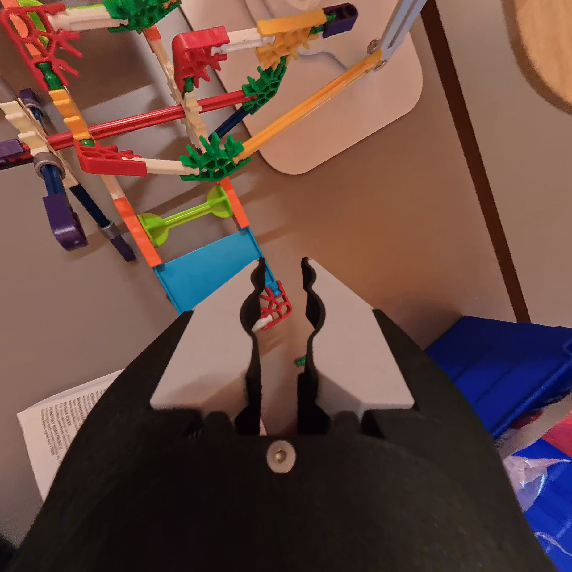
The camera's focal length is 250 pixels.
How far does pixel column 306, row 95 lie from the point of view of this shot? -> 20.0 cm.
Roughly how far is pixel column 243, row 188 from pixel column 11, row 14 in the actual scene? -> 13.1 cm.
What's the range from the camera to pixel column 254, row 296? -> 10.2 cm.
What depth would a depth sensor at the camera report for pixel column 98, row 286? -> 18.1 cm.
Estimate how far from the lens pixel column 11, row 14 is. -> 10.1 cm.
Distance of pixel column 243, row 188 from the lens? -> 20.0 cm.
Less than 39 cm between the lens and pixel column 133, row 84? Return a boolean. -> True
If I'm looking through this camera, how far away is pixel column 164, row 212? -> 18.6 cm.
